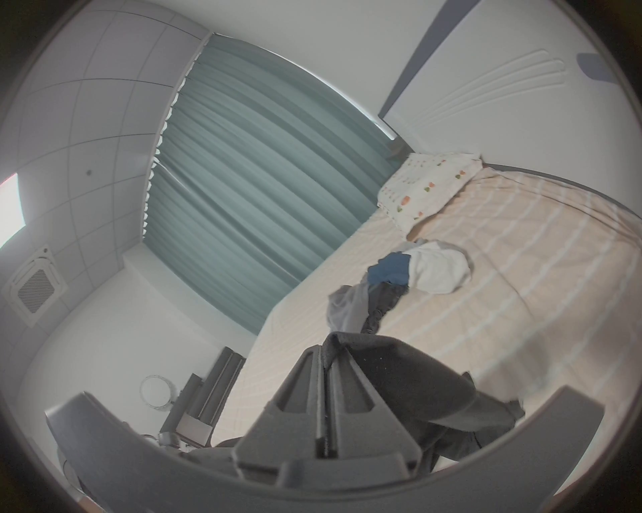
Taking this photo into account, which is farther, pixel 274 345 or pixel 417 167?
pixel 274 345

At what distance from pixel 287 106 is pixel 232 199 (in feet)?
3.507

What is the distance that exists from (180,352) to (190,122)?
3.160 m

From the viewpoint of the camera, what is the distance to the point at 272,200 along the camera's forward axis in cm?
162.8

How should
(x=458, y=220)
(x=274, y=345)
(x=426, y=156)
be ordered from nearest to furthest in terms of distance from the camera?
(x=458, y=220) → (x=426, y=156) → (x=274, y=345)

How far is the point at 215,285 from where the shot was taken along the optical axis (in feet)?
7.800

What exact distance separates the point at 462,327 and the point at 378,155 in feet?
4.763

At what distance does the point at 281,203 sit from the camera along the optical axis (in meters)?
1.627

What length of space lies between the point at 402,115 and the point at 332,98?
830 mm

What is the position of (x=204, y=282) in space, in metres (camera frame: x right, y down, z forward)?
(-1.814, 0.408, 2.399)

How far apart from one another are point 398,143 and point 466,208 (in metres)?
0.910

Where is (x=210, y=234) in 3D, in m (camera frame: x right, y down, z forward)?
(-1.375, -0.281, 1.940)

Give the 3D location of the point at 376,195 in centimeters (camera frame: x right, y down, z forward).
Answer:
(50.1, -54.6, 146.6)

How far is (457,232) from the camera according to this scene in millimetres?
434

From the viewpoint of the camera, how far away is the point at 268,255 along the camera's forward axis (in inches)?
76.92

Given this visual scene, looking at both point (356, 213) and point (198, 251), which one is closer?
point (356, 213)

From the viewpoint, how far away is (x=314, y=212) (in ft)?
5.341

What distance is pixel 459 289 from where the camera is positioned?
1.092ft

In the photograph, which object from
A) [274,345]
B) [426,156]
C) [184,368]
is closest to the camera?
[426,156]

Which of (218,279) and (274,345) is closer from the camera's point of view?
(274,345)

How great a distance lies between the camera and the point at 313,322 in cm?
85.7

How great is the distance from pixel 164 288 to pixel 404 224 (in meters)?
3.340

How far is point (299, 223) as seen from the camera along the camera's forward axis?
5.593 feet
